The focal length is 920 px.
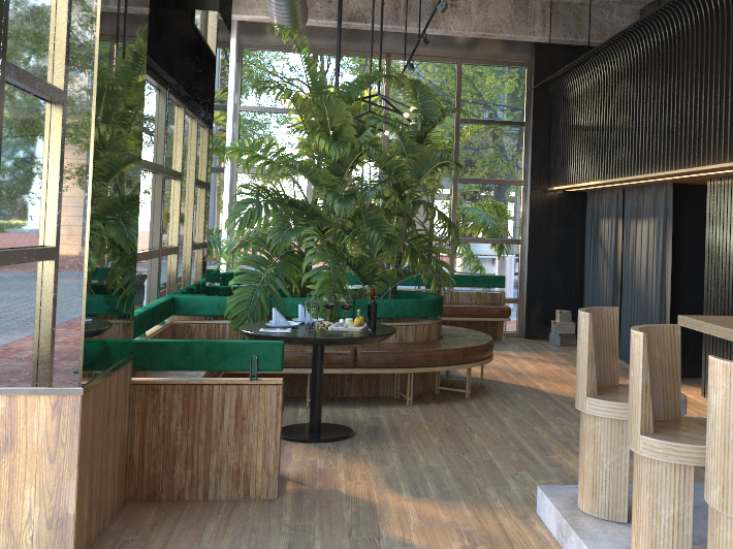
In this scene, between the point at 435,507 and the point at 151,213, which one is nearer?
the point at 435,507

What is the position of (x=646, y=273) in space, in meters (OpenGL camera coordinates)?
(3.02, -0.01, -9.63)

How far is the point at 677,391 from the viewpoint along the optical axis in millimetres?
3871

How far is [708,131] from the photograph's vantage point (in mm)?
6966

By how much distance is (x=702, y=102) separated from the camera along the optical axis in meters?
7.15

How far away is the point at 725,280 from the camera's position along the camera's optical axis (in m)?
7.78

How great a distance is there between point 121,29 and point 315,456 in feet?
9.76

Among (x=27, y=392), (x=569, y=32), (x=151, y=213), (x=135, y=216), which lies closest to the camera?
(x=27, y=392)

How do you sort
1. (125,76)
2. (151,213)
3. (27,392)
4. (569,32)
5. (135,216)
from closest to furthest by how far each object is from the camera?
1. (27,392)
2. (125,76)
3. (135,216)
4. (151,213)
5. (569,32)

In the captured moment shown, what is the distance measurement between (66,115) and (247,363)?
1.73 meters

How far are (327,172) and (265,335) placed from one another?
256 centimetres

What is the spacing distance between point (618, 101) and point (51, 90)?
6618 millimetres

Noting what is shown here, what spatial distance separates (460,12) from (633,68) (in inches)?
127

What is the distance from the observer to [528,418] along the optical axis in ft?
23.9

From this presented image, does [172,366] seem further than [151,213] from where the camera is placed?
No

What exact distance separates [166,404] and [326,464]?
1209mm

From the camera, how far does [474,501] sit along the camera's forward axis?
16.9ft

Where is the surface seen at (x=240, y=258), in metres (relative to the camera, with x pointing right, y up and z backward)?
(-1.04, 0.14, -7.94)

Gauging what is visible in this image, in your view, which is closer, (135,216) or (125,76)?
(125,76)

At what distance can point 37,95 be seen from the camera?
4.05 meters

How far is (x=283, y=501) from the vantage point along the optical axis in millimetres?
5171

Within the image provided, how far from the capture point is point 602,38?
11485 millimetres

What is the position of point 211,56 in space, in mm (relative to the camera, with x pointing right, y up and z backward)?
(-1322, 1874, -7989)
